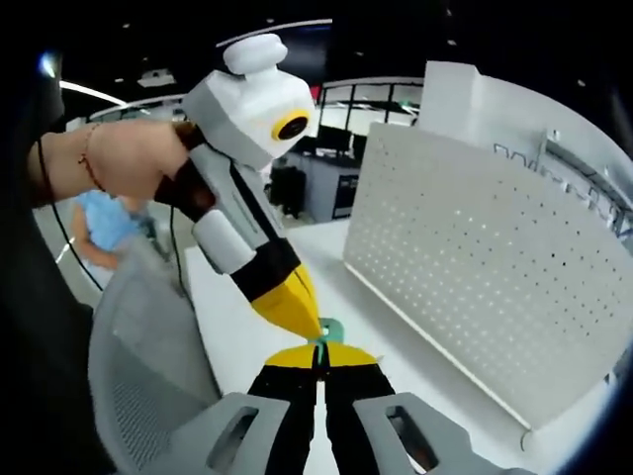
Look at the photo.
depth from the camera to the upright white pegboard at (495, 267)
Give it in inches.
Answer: Looks like 9.6 inches.
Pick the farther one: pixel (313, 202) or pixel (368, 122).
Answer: Pixel (368, 122), I'd say.
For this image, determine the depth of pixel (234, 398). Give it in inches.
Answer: The camera is 2.0 inches from pixel (234, 398).
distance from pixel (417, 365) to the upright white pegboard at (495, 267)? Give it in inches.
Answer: It comes to 8.7 inches.
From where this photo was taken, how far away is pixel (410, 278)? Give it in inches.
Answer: Approximately 15.5 inches.
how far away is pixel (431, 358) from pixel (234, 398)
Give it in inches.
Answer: About 16.0 inches apart.
